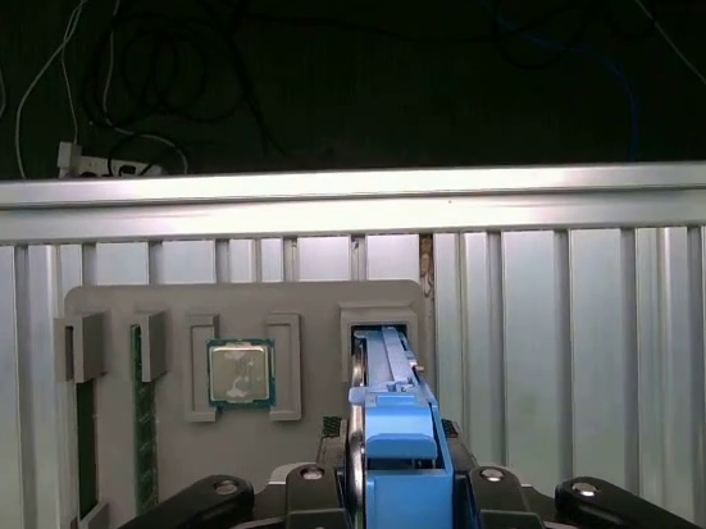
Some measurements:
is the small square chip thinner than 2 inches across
yes
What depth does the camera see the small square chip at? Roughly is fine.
About 11 inches from the camera.
